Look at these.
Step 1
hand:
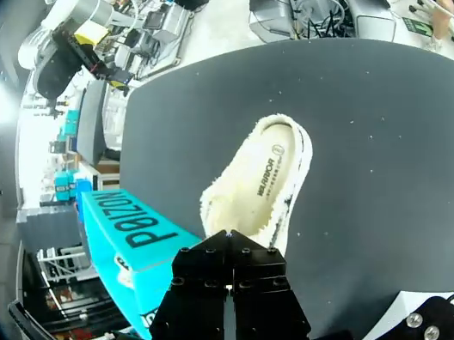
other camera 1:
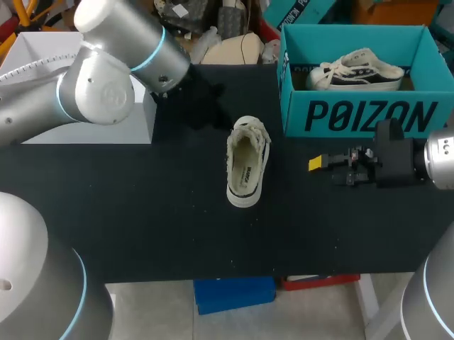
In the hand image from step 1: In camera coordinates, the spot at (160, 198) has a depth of 409 mm.
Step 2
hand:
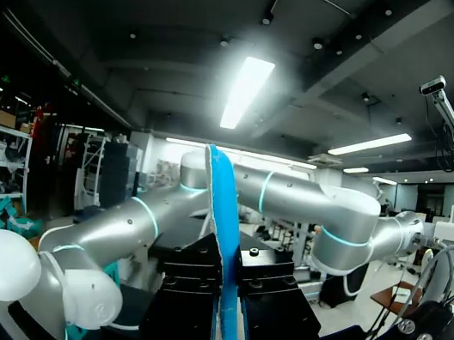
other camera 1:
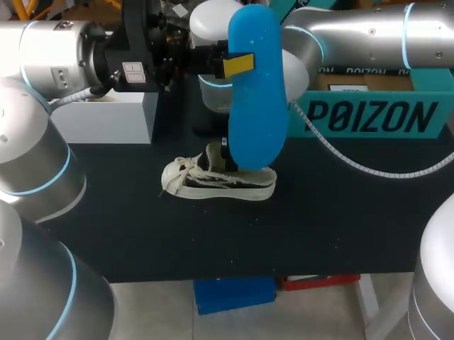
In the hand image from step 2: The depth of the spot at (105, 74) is 2525 mm.
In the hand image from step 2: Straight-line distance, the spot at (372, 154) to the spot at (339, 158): 1116 mm.
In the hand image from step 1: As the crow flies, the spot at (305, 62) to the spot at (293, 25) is 825 mm.
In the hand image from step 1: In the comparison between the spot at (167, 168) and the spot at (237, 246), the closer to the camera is the spot at (237, 246).
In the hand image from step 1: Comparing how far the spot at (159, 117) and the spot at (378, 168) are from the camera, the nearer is the spot at (378, 168).
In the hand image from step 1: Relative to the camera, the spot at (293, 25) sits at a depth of 695 mm.
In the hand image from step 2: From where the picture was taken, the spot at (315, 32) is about 1417 mm away.
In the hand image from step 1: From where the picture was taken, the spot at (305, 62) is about 212 mm away.
